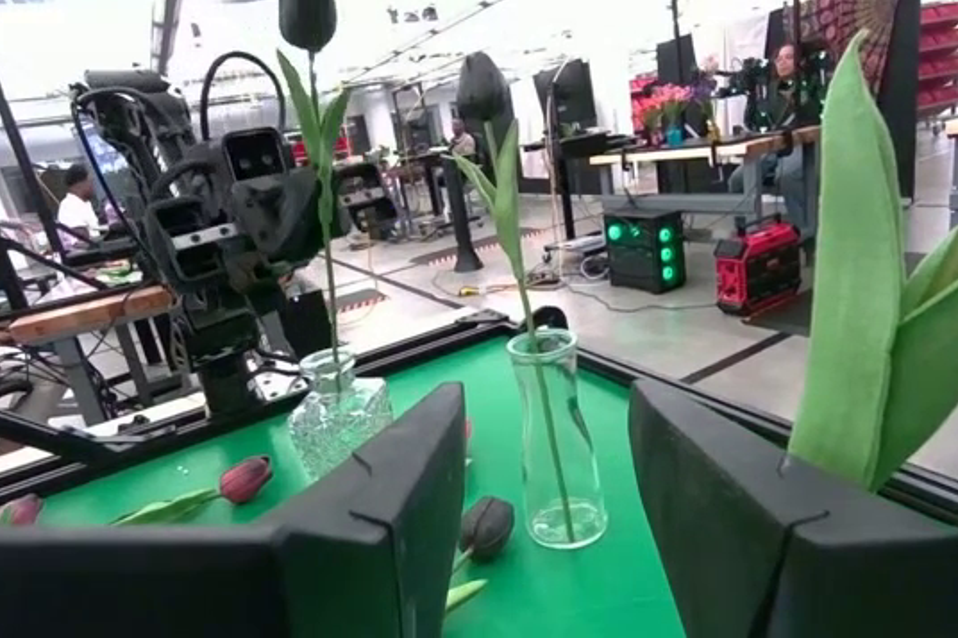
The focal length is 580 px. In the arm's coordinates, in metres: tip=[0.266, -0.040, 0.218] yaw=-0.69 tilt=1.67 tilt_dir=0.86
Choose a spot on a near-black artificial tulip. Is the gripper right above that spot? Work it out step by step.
Near-black artificial tulip: pixel (487, 520)
Where the gripper would land: below the picture
Error right in the picture: about -0.049 m
Error up in the picture: about 0.241 m
Picture right, in the arm's axes = (cos(yaw), sin(yaw)) = (cos(-0.69), sin(-0.69)) = (0.771, -0.637)
Picture up, in the arm's axes = (-sin(yaw), cos(yaw)) = (0.637, 0.771)
Move = error right * picture right + error up * picture up = -0.049 * (0.771, -0.637) + 0.241 * (0.637, 0.771) = (0.116, 0.217) m
New position = tip + move = (0.266, -0.040) + (0.116, 0.217) = (0.382, 0.177) m
Length of the move = sqrt(0.116^2 + 0.217^2) = 0.246 m
Lined up (within 0.02 m)? 0.246 >= 0.02, so no
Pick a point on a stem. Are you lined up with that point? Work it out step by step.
Stem: pixel (544, 388)
Where the gripper would land: below the picture
Error right in the picture: about 0.005 m
Error up in the picture: about 0.244 m
Picture right, in the arm's axes = (cos(yaw), sin(yaw)) = (cos(-0.69), sin(-0.69)) = (0.771, -0.637)
Picture up, in the arm's axes = (-sin(yaw), cos(yaw)) = (0.637, 0.771)
Move = error right * picture right + error up * picture up = 0.005 * (0.771, -0.637) + 0.244 * (0.637, 0.771) = (0.159, 0.185) m
New position = tip + move = (0.266, -0.040) + (0.159, 0.185) = (0.425, 0.145) m
Length of the move = sqrt(0.159^2 + 0.185^2) = 0.244 m
Lined up (within 0.02 m)? 0.244 >= 0.02, so no
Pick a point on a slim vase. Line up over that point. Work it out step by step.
Slim vase: pixel (567, 519)
Where the gripper would land: below the picture
Error right in the picture: about 0.005 m
Error up in the picture: about 0.241 m
Picture right, in the arm's axes = (cos(yaw), sin(yaw)) = (cos(-0.69), sin(-0.69)) = (0.771, -0.637)
Picture up, in the arm's axes = (-sin(yaw), cos(yaw)) = (0.637, 0.771)
Move = error right * picture right + error up * picture up = 0.005 * (0.771, -0.637) + 0.241 * (0.637, 0.771) = (0.157, 0.183) m
New position = tip + move = (0.266, -0.040) + (0.157, 0.183) = (0.423, 0.143) m
Length of the move = sqrt(0.157^2 + 0.183^2) = 0.241 m
Lined up to begin with (within 0.02 m)? 0.241 >= 0.02, so no
